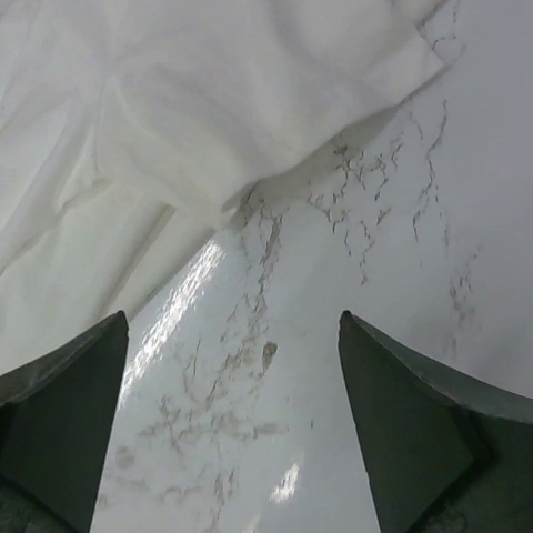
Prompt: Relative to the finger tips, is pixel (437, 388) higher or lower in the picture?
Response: lower

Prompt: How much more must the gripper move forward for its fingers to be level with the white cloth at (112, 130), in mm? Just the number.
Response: 135

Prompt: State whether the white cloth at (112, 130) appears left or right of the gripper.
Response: left

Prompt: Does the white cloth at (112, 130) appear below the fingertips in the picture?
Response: no

